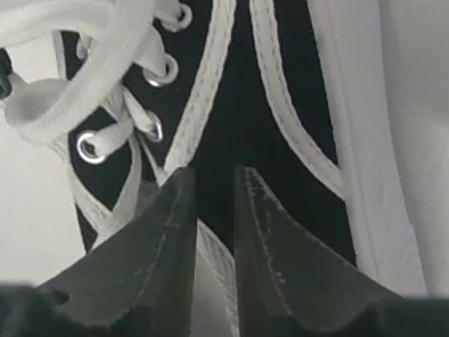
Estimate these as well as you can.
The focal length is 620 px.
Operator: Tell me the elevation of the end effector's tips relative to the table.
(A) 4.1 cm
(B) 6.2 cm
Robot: B
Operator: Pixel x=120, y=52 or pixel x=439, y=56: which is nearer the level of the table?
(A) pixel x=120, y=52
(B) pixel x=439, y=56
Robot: B
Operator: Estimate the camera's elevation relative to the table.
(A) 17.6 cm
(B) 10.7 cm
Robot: A
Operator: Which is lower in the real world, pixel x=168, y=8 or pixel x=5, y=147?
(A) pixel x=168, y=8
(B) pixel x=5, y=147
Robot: B
